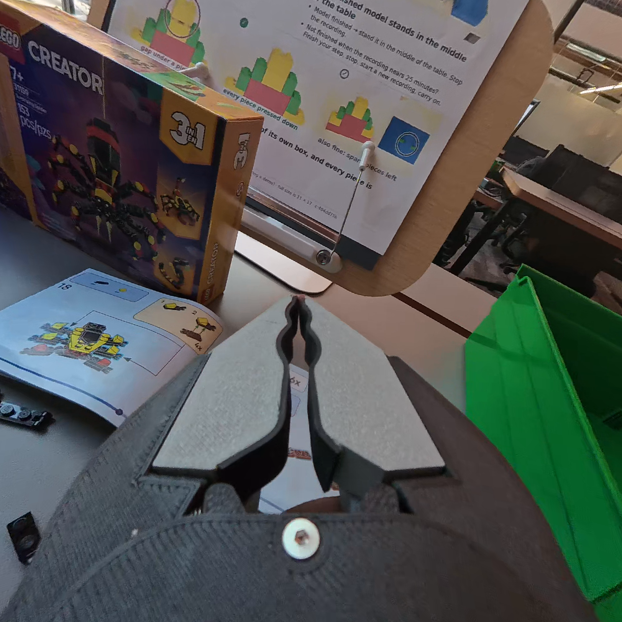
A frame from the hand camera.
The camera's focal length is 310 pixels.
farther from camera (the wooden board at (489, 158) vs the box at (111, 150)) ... the wooden board
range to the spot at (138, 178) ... 19.4 cm
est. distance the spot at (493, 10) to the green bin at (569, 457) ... 28.9 cm
